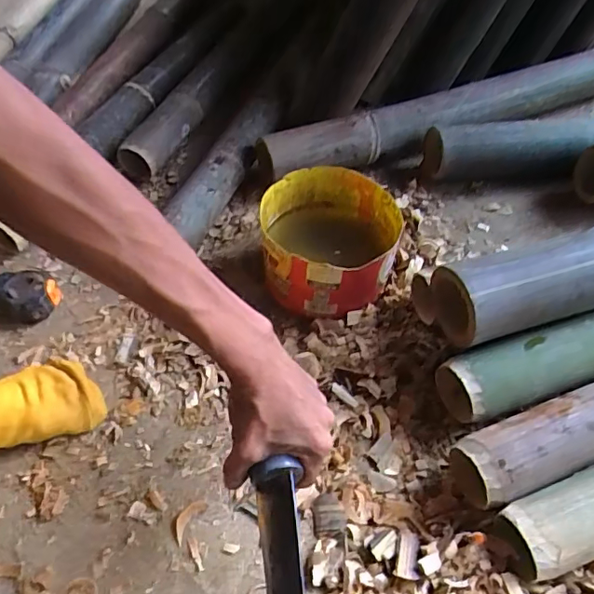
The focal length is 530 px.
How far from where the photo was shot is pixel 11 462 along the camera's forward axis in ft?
1.621

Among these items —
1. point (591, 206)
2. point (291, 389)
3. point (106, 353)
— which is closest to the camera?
point (291, 389)

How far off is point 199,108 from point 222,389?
44.1cm

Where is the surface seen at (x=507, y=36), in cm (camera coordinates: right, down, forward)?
(29.7, -36.6, 74.7)

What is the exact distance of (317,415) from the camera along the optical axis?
1.244ft

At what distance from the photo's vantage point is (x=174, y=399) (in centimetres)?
53.7

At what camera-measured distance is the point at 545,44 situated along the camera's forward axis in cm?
78.6

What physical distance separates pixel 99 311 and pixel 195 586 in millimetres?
317

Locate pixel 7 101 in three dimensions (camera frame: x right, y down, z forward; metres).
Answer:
(-0.136, -0.092, 0.249)

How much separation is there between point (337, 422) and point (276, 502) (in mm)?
153

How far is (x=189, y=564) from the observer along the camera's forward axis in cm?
44.3

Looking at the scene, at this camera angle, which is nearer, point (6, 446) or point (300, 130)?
point (6, 446)

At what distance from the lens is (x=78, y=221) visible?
0.277m

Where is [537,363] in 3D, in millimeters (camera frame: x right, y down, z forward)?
(219, 61, 480)

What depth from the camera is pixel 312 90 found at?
725 mm

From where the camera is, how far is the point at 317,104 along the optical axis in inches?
29.28

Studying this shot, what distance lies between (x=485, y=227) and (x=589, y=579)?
0.404 metres

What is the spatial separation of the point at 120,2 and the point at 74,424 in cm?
81.0

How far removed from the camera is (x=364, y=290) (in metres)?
0.558

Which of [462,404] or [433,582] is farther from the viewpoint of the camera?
[462,404]

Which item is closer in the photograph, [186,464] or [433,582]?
[433,582]

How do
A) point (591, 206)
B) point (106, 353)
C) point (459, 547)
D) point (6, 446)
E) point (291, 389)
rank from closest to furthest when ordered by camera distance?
1. point (291, 389)
2. point (459, 547)
3. point (6, 446)
4. point (106, 353)
5. point (591, 206)

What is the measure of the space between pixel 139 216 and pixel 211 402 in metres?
0.282
